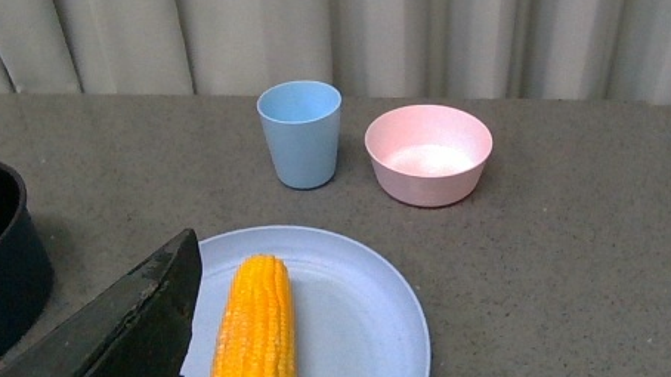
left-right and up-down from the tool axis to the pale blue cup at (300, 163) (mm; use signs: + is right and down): (-84, 242)
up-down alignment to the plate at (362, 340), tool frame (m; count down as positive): 0.27
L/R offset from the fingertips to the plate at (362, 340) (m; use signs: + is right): -0.02
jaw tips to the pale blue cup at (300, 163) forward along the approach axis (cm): 37
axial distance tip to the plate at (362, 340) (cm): 20
